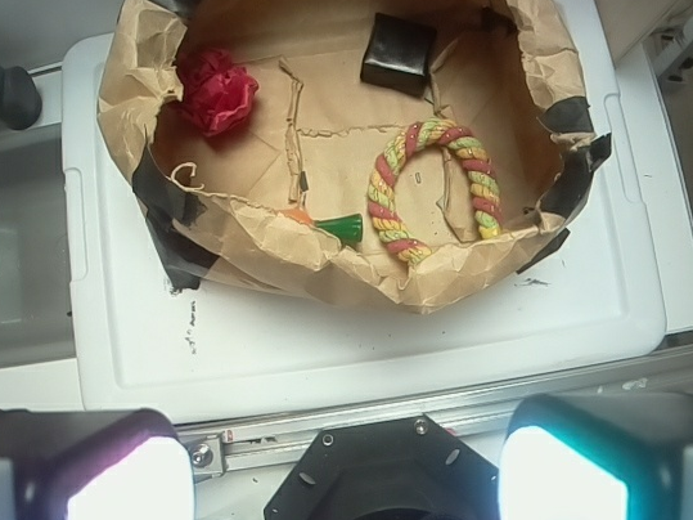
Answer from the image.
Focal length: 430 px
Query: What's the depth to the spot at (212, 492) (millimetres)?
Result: The camera is 268 mm from the spot at (212, 492).
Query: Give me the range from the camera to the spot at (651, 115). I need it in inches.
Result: The spot at (651, 115) sits about 11.9 in away.
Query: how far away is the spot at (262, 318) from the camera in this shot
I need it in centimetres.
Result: Roughly 28.2 cm.
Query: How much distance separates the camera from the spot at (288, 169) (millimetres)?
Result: Maybe 304 mm.
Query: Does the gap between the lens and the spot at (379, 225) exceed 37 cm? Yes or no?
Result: No.
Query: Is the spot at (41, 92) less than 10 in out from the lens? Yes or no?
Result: No.
